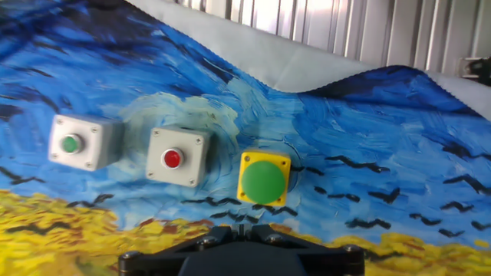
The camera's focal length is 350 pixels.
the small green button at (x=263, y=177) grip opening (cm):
5.8
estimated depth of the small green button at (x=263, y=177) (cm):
46.4
